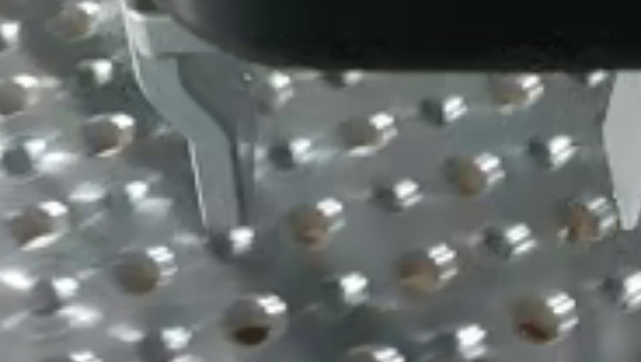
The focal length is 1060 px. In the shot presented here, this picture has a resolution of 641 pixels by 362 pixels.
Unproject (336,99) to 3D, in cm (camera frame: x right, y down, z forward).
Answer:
(0.3, -1.5, 18.7)

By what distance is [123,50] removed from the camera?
19.5 cm

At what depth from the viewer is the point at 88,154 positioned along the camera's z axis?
0.596ft

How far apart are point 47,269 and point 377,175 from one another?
5.6 centimetres

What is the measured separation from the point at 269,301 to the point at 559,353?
45 millimetres

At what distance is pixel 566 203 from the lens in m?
0.174

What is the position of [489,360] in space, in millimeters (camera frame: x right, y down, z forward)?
(25, 27, 159)

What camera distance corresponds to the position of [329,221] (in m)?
0.173

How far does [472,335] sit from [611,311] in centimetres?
2.2

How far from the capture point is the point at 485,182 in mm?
177

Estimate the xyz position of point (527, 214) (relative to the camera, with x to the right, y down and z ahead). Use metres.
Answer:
(0.034, 0.005, 0.173)

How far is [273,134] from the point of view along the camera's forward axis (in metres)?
0.183

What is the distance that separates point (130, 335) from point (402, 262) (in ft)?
0.143

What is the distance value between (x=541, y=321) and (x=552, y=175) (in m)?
0.028

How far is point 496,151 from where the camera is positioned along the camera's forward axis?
0.180 metres

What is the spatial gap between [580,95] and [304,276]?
6.1 cm

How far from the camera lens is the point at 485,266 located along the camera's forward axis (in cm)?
16.8

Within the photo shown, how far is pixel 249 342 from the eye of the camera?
0.530 feet
